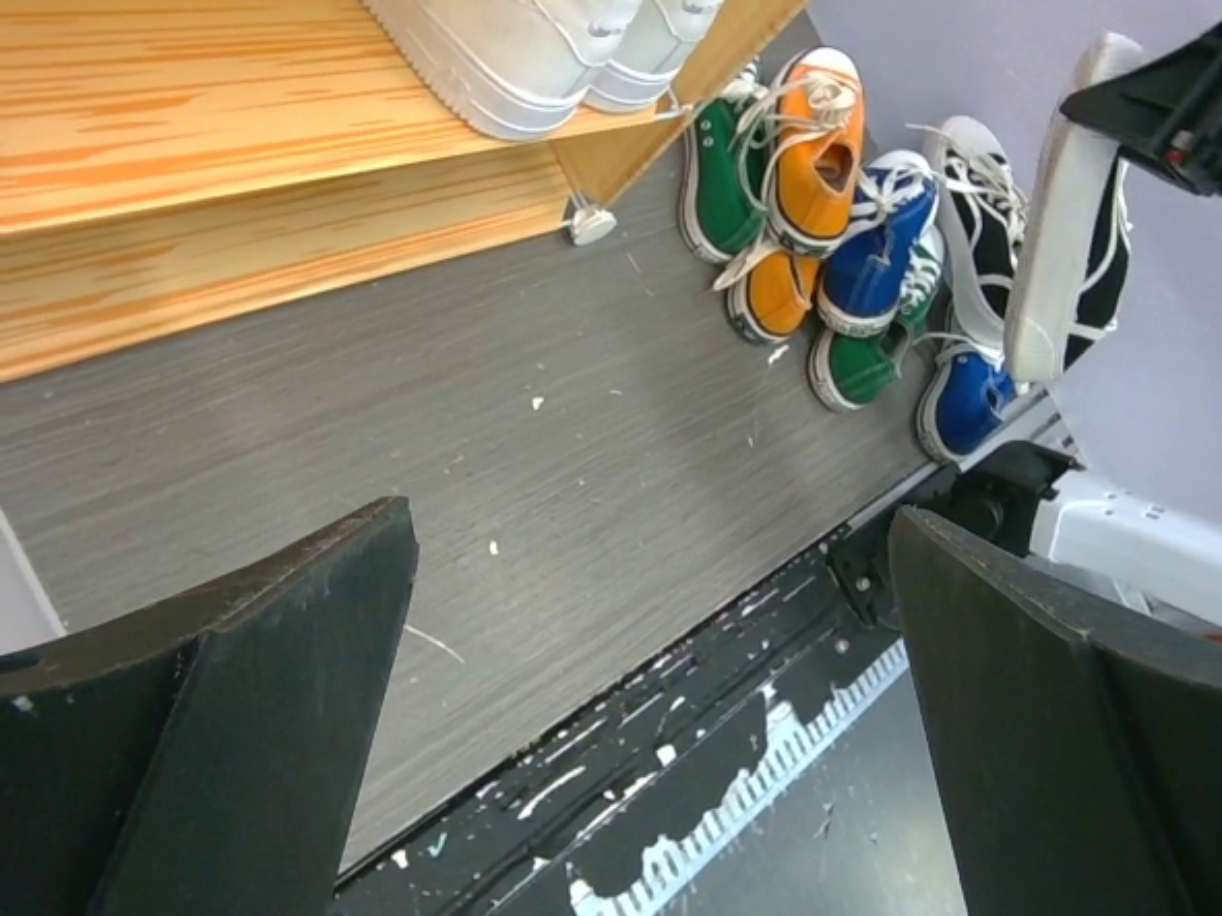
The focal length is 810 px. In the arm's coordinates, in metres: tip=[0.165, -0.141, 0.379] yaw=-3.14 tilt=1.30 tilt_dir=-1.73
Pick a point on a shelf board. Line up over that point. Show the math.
Shelf board: pixel (104, 286)
Going straight down, the gripper lands at: (310, 659)
Error right in the picture ≈ -0.137 m
Error up in the picture ≈ 0.183 m
Picture right, in the arm's axes = (cos(yaw), sin(yaw)) = (cos(-3.14), sin(-3.14)) = (-1.000, -0.002)
Picture up, in the arm's axes = (-sin(yaw), cos(yaw)) = (0.002, -1.000)
Move = error right × picture right + error up × picture up = -0.137 × (-1.000, -0.002) + 0.183 × (0.002, -1.000) = (0.137, -0.183) m
Goal = tip + move = (0.165, -0.141) + (0.137, -0.183) = (0.302, -0.324) m
Length of the move = √(0.137² + (-0.183)²) = 0.229 m
Lined up already (within 0.02 m)? 0.229 ≥ 0.02, so no
